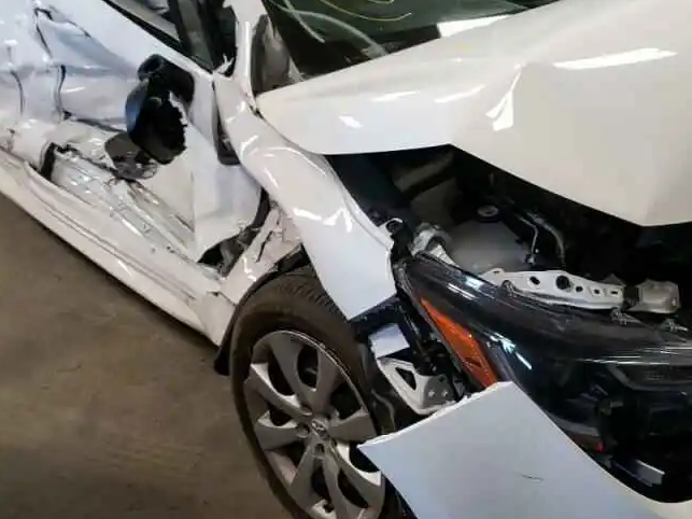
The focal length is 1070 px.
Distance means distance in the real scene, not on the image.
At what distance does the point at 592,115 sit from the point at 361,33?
27.1 inches

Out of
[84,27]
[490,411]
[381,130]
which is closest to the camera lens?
[490,411]

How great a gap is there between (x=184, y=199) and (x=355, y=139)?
2.89ft

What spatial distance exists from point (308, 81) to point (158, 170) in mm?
806

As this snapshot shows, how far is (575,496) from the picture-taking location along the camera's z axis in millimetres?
1567

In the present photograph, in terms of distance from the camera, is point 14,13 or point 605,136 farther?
point 14,13

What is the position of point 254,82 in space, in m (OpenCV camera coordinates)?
(-0.18, -0.35, 2.15)

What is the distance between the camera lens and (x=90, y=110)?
3.04m

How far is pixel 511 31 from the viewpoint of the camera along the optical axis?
2067 mm

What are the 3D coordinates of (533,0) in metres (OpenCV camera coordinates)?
(0.44, -0.61, 2.43)

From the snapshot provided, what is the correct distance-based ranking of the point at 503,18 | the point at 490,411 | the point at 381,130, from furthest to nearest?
1. the point at 503,18
2. the point at 381,130
3. the point at 490,411

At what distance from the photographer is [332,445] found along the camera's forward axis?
2184mm

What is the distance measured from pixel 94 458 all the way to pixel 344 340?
0.97 metres

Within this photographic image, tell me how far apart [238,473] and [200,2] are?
109 centimetres

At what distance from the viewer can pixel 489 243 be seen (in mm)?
1966

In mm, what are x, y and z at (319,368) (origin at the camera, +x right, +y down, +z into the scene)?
(-49, 211, 2123)

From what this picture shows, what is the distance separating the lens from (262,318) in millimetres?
2231

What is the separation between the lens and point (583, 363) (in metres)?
1.66

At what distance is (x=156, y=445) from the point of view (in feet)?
8.94

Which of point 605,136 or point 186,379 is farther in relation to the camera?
point 186,379

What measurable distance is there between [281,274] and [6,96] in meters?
1.55

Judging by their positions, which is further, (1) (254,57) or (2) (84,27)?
(2) (84,27)

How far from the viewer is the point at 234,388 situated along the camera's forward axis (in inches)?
95.1
